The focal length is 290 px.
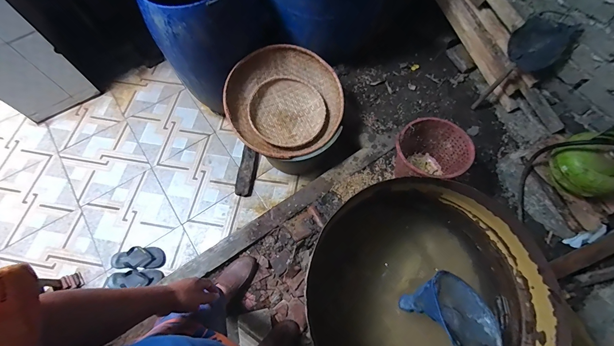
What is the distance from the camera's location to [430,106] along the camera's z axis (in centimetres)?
156.0

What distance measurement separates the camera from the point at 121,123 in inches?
69.83

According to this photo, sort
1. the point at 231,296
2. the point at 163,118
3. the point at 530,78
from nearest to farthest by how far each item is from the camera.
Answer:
1. the point at 231,296
2. the point at 530,78
3. the point at 163,118

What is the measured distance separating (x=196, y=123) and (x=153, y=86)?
419mm

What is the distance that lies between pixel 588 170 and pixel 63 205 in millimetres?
2427

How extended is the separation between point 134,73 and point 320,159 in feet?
4.677

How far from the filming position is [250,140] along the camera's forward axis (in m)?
1.334

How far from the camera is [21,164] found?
164.1 centimetres

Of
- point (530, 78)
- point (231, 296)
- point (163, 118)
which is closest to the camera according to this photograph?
point (231, 296)

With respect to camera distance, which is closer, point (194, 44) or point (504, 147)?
point (194, 44)

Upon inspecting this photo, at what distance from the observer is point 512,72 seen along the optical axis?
4.664ft

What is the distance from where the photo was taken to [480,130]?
150.3cm

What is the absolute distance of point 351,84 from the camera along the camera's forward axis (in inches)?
65.23

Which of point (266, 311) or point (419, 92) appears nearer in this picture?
point (266, 311)

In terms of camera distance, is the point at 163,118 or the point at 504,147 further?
the point at 163,118

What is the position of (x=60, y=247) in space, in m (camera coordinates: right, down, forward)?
(-1.231, 0.374, 1.459)

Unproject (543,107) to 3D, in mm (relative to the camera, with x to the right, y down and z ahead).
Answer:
(1148, -317, 1417)

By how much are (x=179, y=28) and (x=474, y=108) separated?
1.468m

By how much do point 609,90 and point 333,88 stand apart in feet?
3.679

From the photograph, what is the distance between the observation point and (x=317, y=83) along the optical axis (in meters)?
1.458

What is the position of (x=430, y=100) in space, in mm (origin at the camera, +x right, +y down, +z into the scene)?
(665, -386, 1566)

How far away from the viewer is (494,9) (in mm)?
1379

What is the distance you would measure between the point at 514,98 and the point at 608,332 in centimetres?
106.6
